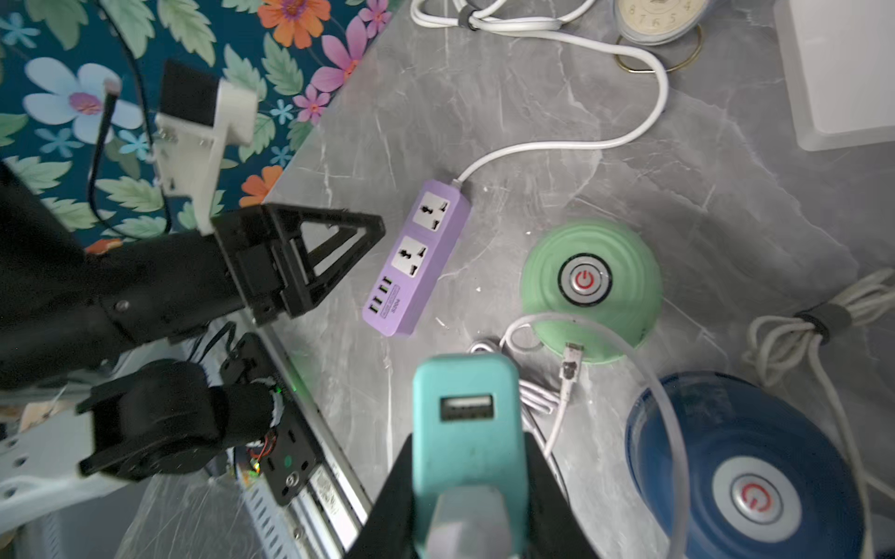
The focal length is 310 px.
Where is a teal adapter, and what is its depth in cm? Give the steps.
Pixel: (467, 424)
Endpoints: (412, 455), (525, 453)
Span in the image = √((525 − 412)² + (455 − 453)²) = 113 px
Actual span ≈ 2.5 cm
Depth = focal length × actual span / span in the image = 310 × 2.5 / 113 = 6.9 cm
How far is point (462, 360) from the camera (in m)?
0.076
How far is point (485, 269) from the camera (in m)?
0.325
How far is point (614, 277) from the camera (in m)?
0.175
